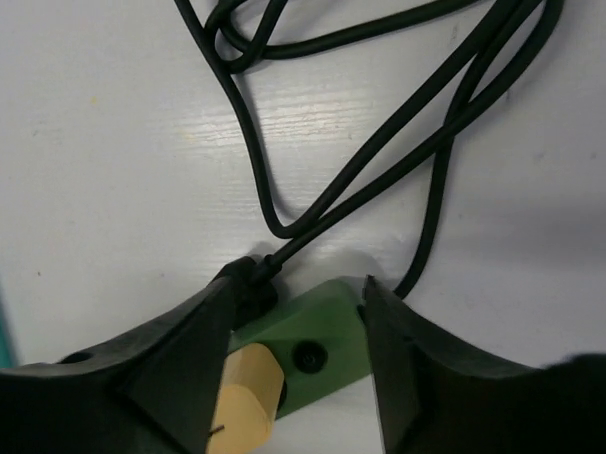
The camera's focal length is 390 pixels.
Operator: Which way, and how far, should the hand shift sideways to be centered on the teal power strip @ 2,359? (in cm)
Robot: 26.8 centimeters to the left
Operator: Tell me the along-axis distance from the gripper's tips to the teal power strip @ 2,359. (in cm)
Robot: approximately 5.4 centimeters
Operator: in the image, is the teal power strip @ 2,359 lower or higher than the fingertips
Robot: lower
